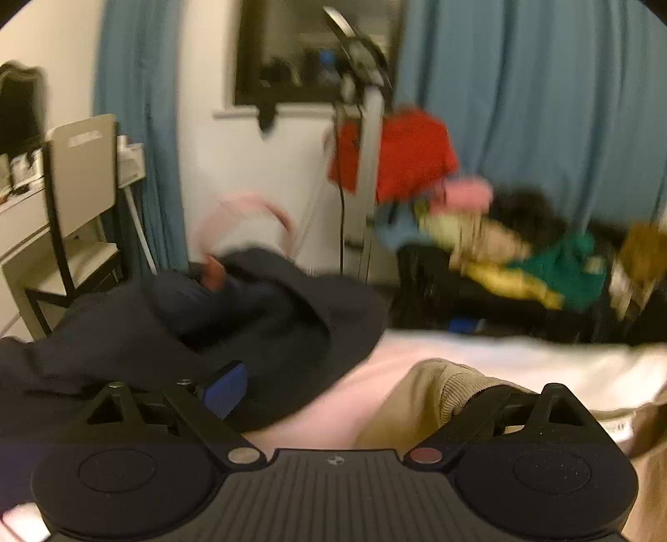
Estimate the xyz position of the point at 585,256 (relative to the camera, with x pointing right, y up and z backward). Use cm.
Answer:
(73.4, 9.5, -69.7)

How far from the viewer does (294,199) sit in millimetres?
1266

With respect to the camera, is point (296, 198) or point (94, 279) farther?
point (296, 198)

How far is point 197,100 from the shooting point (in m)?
1.058

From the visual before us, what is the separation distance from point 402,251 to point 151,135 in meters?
1.191

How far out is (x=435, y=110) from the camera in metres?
0.887

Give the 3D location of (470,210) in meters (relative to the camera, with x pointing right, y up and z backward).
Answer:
(0.408, 0.237, -0.868)

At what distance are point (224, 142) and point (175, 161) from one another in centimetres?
25.9

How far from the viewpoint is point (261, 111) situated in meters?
1.077

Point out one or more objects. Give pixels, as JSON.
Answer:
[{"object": "dark navy garment", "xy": [209, 325]}]

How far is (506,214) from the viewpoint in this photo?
840mm

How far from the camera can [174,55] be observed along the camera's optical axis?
0.916 m

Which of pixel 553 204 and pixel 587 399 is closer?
pixel 587 399

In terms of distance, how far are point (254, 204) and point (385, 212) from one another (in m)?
0.593

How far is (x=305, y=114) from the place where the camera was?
42.28 inches

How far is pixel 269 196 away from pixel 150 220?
2.041ft

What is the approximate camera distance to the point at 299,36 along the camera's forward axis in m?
0.960

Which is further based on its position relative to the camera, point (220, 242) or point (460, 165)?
point (220, 242)
